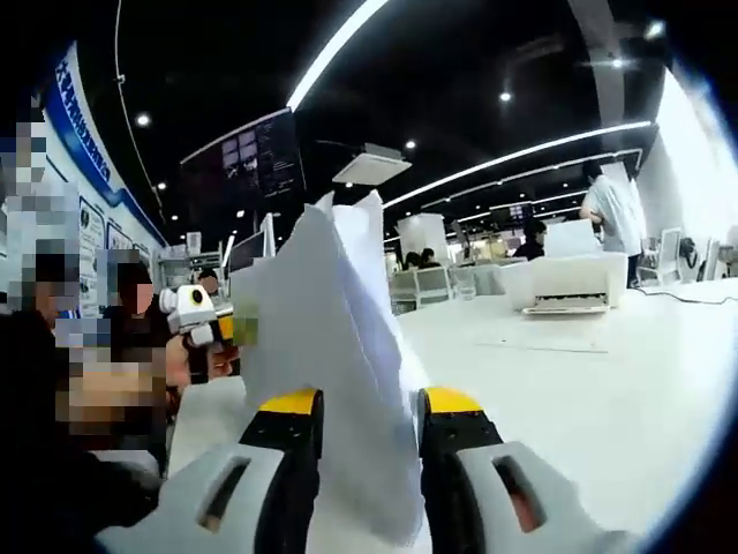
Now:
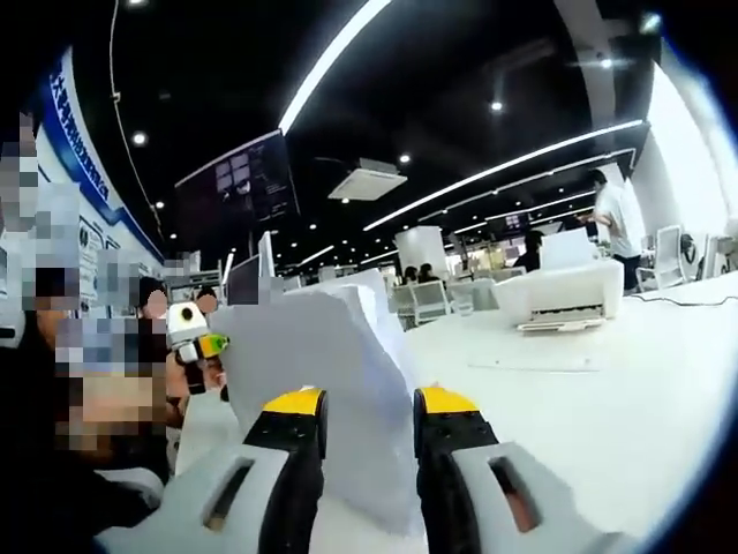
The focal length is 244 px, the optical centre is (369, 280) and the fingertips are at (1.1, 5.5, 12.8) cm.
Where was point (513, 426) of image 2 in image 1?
[515, 407]
